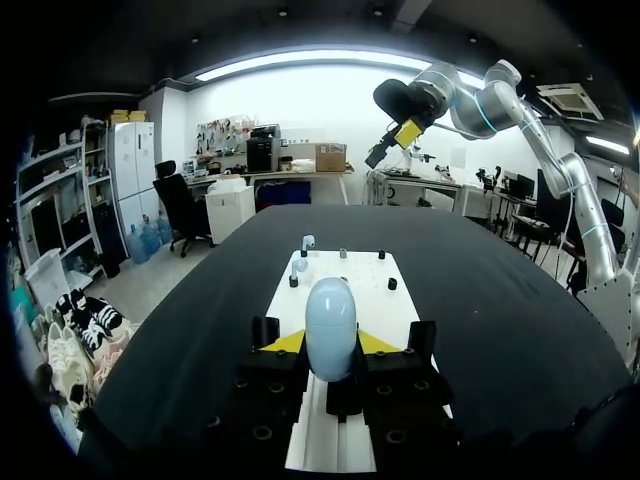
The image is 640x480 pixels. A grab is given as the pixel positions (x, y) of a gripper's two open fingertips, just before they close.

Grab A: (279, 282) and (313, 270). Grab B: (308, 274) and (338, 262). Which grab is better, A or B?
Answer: A

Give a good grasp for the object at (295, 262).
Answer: [[283, 273], [316, 282]]

